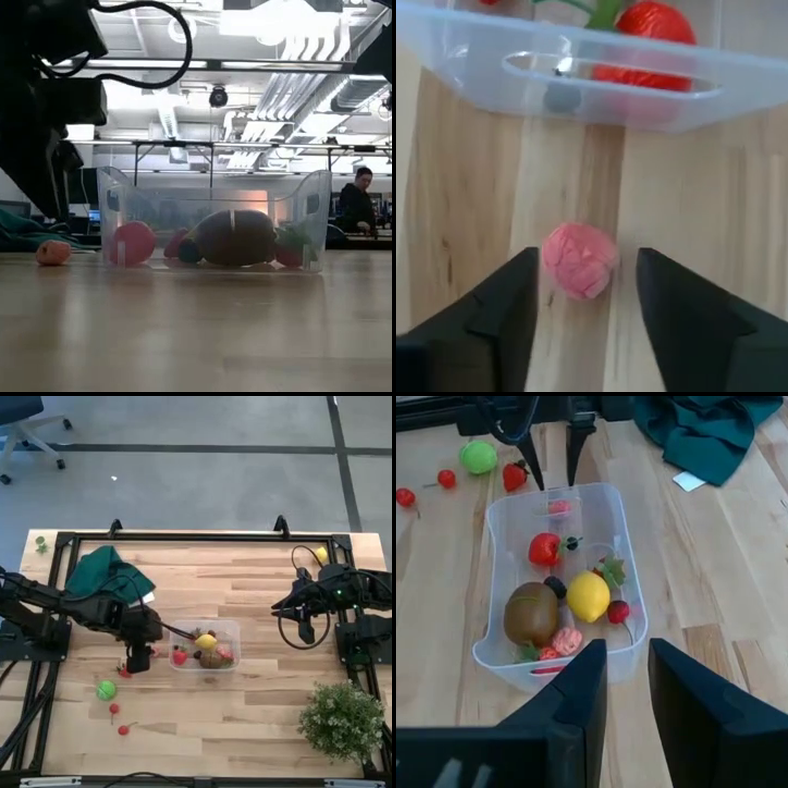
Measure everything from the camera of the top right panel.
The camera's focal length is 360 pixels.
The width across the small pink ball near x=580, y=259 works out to 28 mm.
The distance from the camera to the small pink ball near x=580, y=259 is 129 mm.
